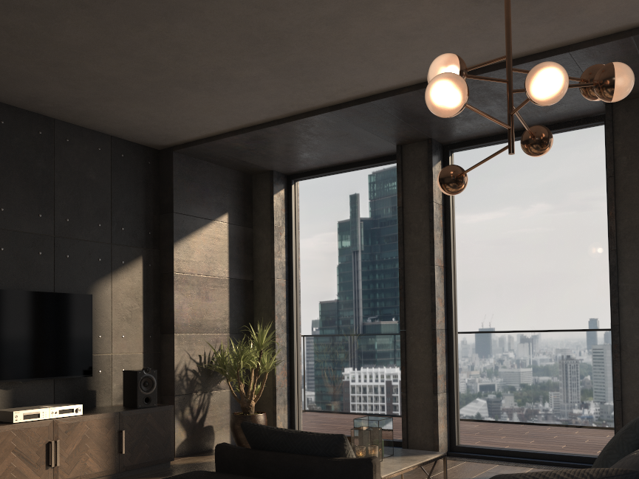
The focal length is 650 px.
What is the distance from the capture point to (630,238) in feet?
17.1

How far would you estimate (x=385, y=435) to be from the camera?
4278mm

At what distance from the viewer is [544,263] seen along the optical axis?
5.83 m

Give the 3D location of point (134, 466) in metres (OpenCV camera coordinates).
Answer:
(-1.57, 1.91, 5.34)

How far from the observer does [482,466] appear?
544 cm

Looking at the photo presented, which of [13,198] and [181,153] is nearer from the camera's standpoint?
[13,198]

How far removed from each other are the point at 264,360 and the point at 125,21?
357cm

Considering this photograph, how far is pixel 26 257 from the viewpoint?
5.38m

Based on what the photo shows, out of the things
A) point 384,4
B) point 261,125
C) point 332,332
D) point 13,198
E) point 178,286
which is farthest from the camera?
point 332,332

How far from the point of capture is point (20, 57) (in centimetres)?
459

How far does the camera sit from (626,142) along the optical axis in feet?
17.5

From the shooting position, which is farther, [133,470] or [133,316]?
[133,316]

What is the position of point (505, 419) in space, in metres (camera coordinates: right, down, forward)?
(1.71, 1.65, 5.83)

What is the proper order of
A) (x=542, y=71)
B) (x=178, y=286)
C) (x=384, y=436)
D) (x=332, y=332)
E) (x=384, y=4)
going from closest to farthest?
(x=542, y=71), (x=384, y=4), (x=384, y=436), (x=178, y=286), (x=332, y=332)

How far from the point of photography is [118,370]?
5.97m

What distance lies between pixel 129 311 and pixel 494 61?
411cm

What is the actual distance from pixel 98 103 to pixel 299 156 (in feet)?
6.92

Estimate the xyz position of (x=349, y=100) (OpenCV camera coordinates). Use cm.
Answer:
(25, -112, 544)

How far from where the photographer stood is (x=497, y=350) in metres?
5.96

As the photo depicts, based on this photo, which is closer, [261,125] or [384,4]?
[384,4]

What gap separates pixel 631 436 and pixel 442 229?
373 cm

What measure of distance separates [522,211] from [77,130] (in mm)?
4054

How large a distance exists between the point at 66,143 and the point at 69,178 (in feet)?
1.01
